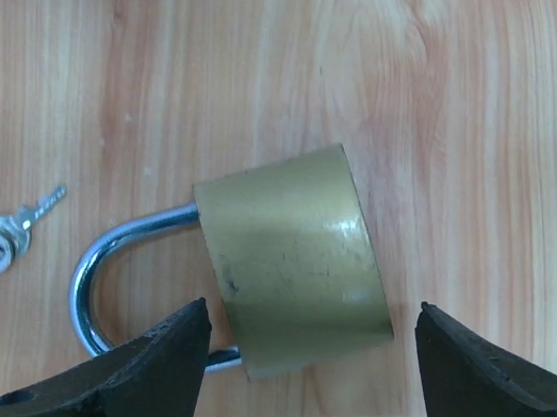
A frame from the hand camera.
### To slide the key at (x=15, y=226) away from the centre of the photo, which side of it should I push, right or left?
right

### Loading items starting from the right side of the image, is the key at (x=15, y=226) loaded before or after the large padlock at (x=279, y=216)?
after

